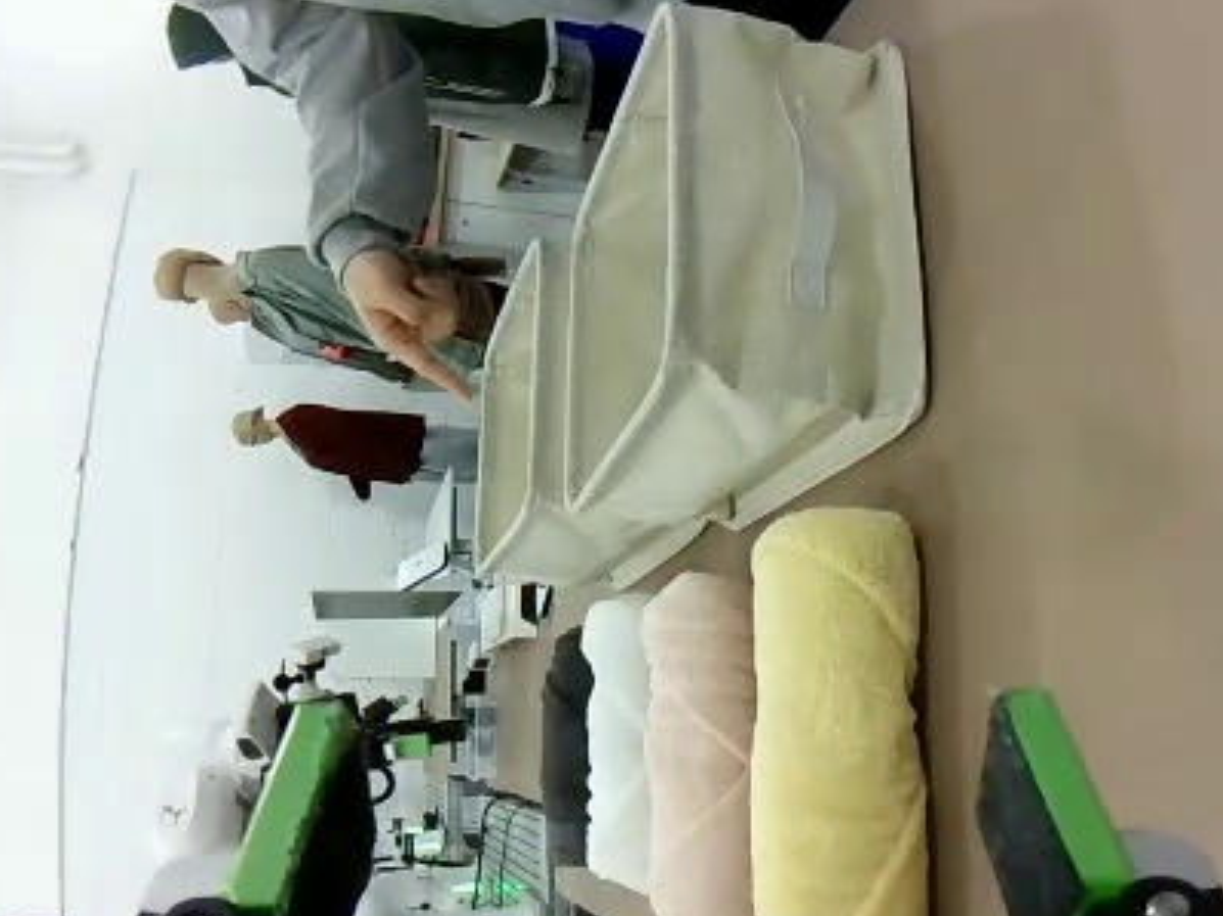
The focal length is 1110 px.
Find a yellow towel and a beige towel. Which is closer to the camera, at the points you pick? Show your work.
Yellow towel: pixel (838, 767), depth: about 46.3 cm
Beige towel: pixel (697, 626), depth: about 65.6 cm
Compare the depths: 46.3 < 65.6
Answer: yellow towel
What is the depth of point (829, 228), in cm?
52.2
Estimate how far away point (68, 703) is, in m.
4.688
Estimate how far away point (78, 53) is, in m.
4.365
